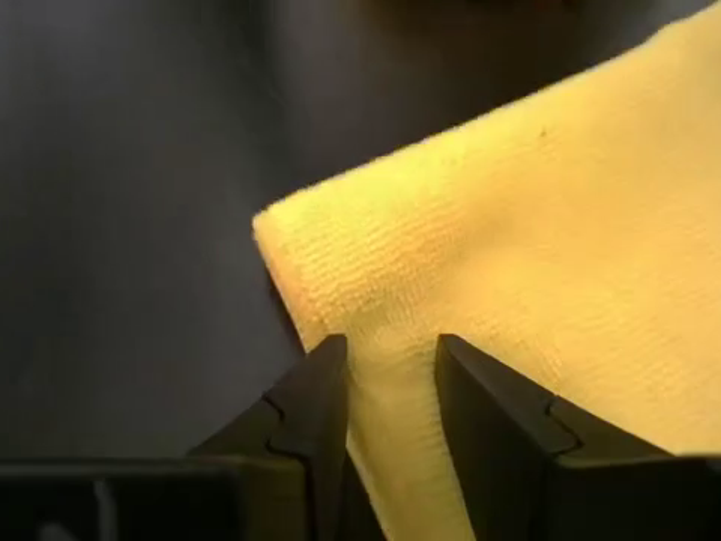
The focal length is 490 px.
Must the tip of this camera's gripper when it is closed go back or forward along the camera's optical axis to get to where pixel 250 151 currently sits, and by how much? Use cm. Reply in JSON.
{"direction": "forward", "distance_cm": 4.4}

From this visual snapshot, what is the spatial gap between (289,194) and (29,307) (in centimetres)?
7.5

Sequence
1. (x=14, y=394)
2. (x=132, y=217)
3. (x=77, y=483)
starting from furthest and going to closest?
(x=132, y=217) > (x=14, y=394) > (x=77, y=483)

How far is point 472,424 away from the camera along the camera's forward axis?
84 millimetres

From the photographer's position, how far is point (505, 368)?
0.087 meters

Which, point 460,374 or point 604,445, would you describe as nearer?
point 604,445

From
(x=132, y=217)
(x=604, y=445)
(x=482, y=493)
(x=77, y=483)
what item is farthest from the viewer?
(x=132, y=217)

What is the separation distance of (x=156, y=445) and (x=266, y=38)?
14.7 cm

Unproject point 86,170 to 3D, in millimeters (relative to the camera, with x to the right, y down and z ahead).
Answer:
(-84, -31, 147)

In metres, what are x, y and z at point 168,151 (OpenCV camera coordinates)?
(-0.061, -0.038, 0.152)

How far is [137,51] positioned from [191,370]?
0.127 metres

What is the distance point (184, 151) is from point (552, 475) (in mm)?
137

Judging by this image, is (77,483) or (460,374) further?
(460,374)

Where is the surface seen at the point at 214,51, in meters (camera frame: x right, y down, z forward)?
(-0.054, -0.080, 0.177)

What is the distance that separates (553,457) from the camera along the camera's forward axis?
0.192ft

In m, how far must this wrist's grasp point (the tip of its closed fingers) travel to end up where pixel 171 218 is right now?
0.077

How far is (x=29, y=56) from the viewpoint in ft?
0.565

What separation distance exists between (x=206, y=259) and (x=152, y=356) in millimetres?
30

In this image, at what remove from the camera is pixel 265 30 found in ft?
0.599

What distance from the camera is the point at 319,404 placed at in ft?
0.234

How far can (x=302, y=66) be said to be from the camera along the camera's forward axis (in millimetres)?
174

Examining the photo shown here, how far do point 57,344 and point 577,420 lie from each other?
117 millimetres

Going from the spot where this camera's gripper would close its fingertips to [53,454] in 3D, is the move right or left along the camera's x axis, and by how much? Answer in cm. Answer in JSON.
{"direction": "left", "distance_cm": 7.6}

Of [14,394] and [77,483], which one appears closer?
[77,483]

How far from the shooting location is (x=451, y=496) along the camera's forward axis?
0.352ft

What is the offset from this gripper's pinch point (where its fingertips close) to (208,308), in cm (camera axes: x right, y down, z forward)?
(-4.7, -1.0, 1.5)

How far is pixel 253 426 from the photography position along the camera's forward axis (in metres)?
0.065
